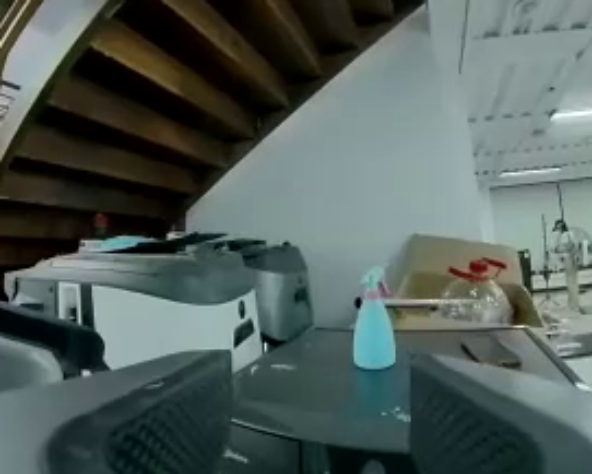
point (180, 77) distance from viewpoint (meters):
1.37
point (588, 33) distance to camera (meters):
1.78
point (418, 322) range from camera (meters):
1.00
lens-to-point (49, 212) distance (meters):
1.63
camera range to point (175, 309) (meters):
0.73
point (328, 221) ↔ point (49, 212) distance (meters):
1.61
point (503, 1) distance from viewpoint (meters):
1.65
